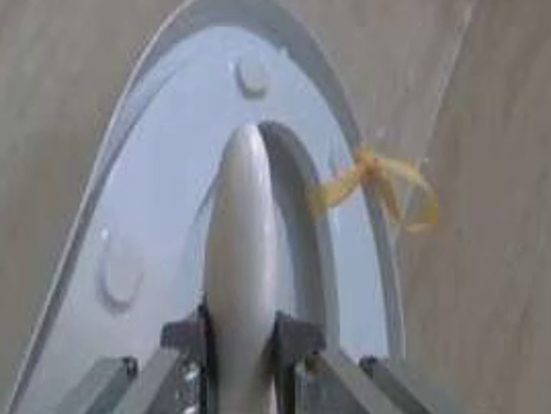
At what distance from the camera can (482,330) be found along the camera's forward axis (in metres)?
1.043

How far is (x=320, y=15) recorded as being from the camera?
1.062m

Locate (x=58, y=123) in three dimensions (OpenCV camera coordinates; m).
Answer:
(-0.275, -0.078, 0.817)

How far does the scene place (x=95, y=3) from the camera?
830 mm

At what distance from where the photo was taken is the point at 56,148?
2.684 ft

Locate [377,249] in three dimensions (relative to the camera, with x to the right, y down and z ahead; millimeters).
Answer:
(106, 32, 724)

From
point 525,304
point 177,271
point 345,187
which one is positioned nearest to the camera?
point 177,271

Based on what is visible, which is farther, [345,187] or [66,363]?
[345,187]

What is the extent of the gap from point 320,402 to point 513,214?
98.7cm

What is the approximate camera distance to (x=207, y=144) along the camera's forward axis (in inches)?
22.66

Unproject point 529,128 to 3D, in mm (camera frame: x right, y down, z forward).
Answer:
(410, -98, 1121)

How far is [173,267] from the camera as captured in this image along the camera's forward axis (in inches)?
20.75

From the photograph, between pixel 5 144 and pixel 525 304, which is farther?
pixel 525 304

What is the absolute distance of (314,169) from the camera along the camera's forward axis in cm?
68.1

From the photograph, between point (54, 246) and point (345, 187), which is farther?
point (54, 246)

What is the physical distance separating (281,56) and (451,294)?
55.1 centimetres

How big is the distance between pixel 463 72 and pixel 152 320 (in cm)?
90.4

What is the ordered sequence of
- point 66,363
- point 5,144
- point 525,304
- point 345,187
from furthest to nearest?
1. point 525,304
2. point 5,144
3. point 345,187
4. point 66,363

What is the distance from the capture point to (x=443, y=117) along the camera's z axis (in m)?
1.251

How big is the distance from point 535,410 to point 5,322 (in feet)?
2.295

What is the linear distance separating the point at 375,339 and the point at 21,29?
48.9 centimetres

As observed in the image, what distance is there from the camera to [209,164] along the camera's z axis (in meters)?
0.573

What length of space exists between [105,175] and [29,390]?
0.419 feet
